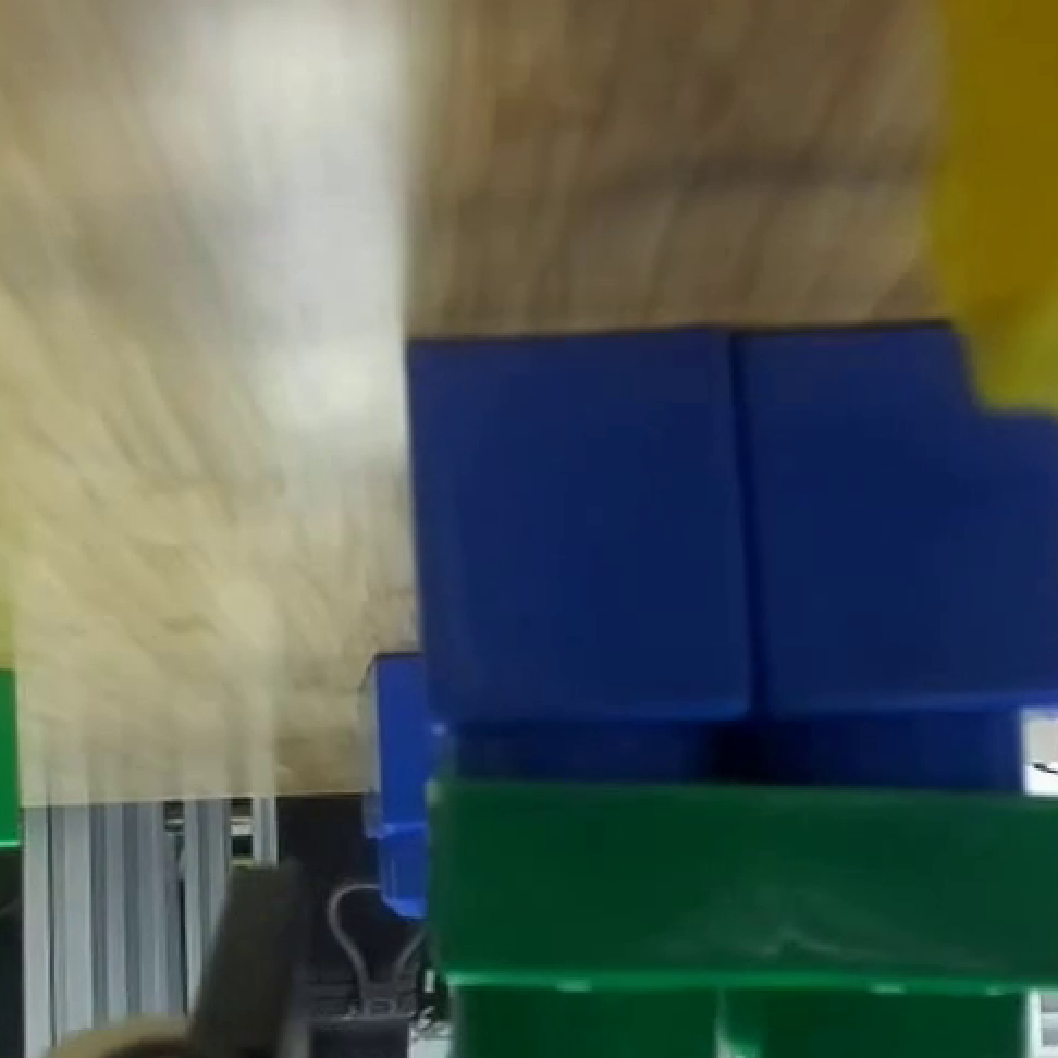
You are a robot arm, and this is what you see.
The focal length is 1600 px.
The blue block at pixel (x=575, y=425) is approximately 29 mm in width.
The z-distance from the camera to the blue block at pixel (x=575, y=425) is 146 mm.
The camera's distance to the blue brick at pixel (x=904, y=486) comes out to 143 mm.
